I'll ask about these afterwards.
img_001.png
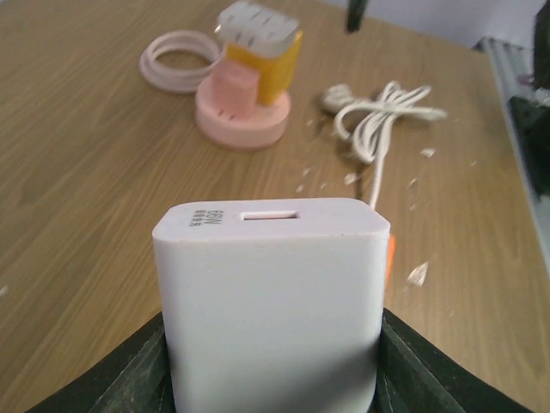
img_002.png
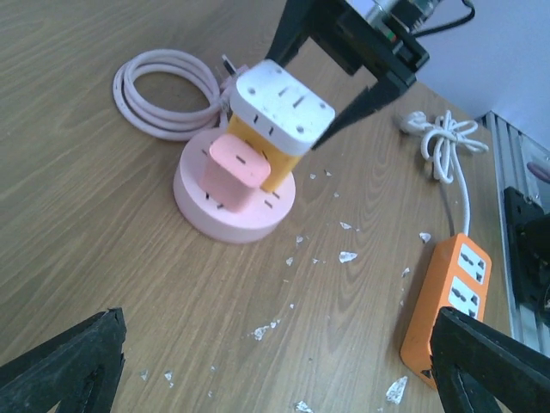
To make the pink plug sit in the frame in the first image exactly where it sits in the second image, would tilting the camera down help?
No
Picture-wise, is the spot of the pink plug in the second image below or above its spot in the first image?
Below
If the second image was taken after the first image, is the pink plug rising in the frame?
No
